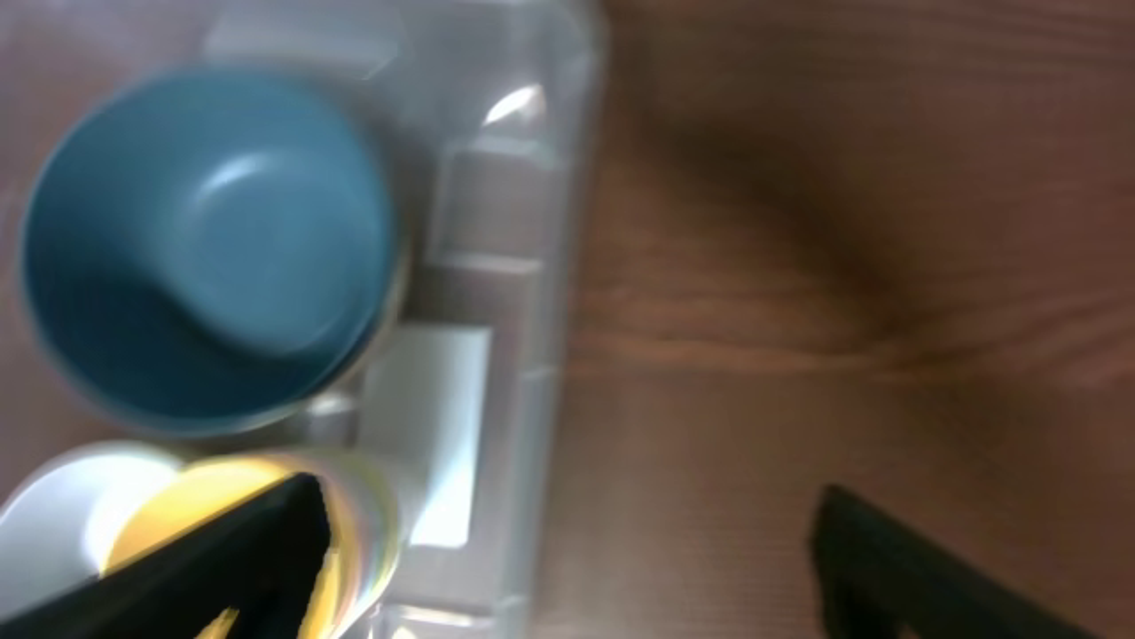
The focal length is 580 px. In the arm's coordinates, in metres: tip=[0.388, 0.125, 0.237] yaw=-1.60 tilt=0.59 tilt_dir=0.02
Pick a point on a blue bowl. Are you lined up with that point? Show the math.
Blue bowl: at (210, 251)
Going straight down, the gripper lands at: (577, 444)
Error right in the picture ≈ -0.204 m
Error up in the picture ≈ 0.105 m
Picture right, in the arm's axes = (cos(yaw), sin(yaw)) = (cos(-1.60), sin(-1.60)) = (-0.029, -1.000)
Picture up, in the arm's axes = (-sin(yaw), cos(yaw)) = (1.000, -0.029)
Move = error right · picture right + error up · picture up = -0.204 · (-0.029, -1.000) + 0.105 · (1.000, -0.029) = (0.111, 0.201) m
Goal = tip + move = (0.388, 0.125) + (0.111, 0.201) = (0.499, 0.326) m
Length of the move = √(0.111² + 0.201²) = 0.230 m
Lined up (within 0.02 m)? 0.230 ≥ 0.02, so no
